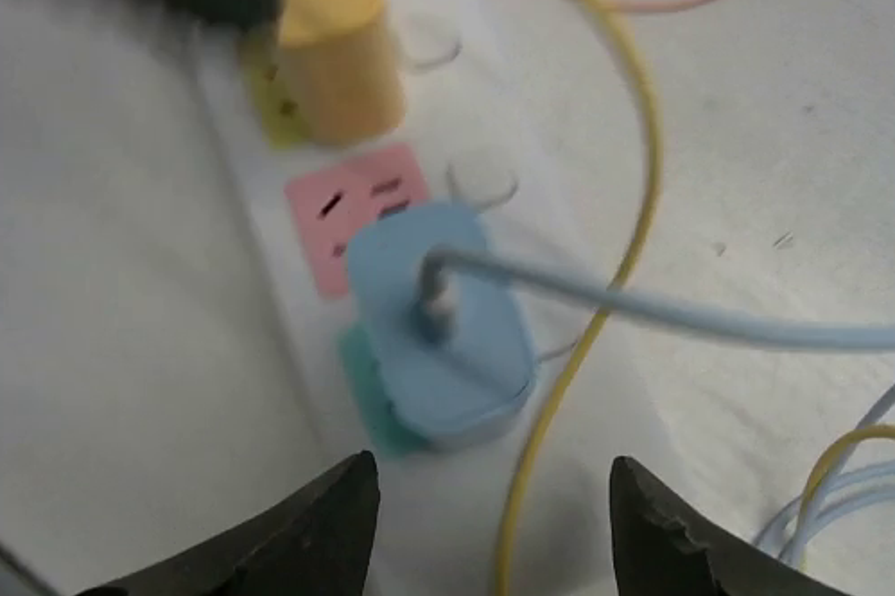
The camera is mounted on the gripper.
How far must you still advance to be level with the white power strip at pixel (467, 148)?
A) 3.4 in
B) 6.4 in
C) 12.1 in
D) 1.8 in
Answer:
A) 3.4 in
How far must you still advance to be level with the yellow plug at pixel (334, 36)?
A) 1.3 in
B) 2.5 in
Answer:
B) 2.5 in
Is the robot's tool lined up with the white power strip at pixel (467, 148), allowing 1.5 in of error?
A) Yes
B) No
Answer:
A) Yes
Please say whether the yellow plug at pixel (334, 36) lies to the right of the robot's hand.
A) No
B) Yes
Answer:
A) No
